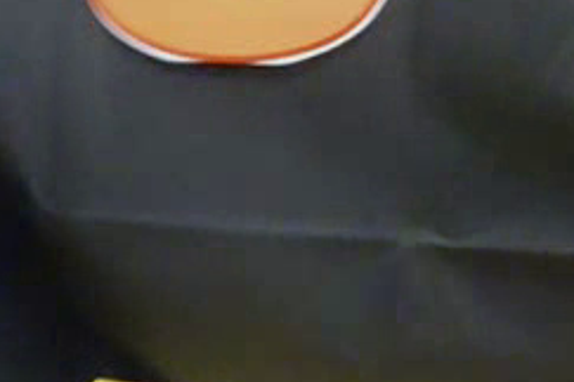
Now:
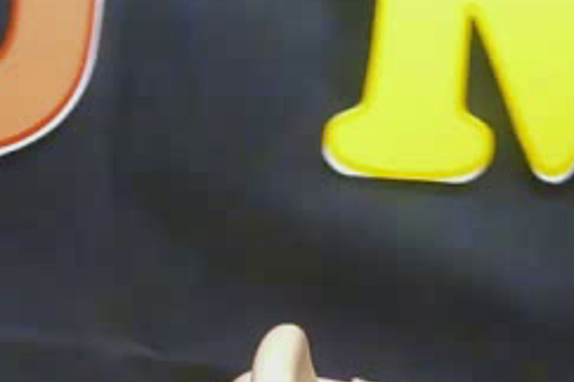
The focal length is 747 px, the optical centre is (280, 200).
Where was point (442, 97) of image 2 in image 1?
out of view
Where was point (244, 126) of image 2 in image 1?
[528, 31]
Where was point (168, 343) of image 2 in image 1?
[458, 230]
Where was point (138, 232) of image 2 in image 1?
[442, 126]
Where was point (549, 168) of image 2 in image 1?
out of view
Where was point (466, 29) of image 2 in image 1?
out of view
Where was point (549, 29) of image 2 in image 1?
out of view
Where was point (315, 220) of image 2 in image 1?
out of view
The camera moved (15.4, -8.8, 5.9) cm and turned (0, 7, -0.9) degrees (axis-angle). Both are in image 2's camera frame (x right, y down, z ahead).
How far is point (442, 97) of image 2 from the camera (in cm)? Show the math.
In image 1: out of view, so can't triangulate
Depth by eye: about 47.4 cm
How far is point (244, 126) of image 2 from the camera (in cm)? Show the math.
In image 1: (528, 31)
Lens distortion: too large to triangulate
Depth by eye: about 49.2 cm
